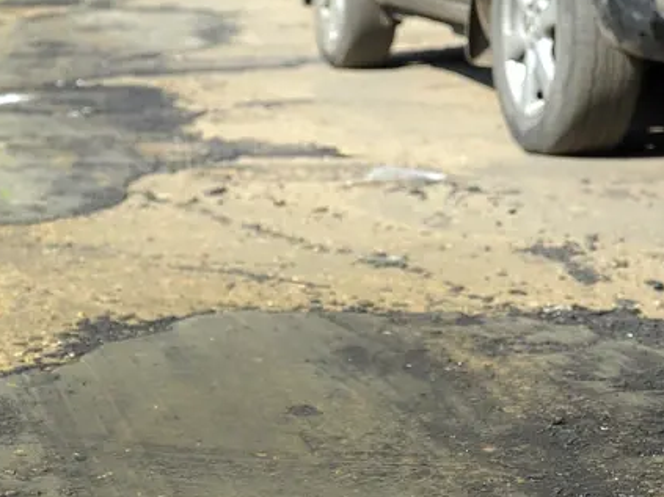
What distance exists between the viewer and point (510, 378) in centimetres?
426

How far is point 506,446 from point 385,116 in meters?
4.13

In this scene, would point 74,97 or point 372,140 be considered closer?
point 372,140

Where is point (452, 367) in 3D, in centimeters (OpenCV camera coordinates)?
(26, 25, 435)

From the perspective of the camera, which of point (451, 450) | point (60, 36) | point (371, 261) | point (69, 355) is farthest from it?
point (60, 36)

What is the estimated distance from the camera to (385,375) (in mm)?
4312

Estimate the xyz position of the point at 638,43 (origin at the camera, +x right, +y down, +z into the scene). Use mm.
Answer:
(935, -628, 6183)

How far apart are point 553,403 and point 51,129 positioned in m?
4.06

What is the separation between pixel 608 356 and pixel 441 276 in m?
0.86

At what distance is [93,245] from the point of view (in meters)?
5.66

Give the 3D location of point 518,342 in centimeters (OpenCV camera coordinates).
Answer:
(42, 21, 453)

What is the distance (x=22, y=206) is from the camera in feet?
20.5

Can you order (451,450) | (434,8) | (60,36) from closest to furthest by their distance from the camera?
(451,450), (434,8), (60,36)

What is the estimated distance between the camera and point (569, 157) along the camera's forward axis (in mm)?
6769

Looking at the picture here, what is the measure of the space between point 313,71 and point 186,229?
11.7 feet

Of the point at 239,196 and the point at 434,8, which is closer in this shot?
the point at 239,196

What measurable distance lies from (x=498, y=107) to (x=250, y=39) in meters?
2.84

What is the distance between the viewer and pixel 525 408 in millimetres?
4045

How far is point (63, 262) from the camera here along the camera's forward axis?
17.9 feet

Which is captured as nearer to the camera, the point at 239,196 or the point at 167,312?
the point at 167,312

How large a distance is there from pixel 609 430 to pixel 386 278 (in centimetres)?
137

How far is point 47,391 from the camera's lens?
14.1 feet

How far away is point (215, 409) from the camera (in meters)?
4.12
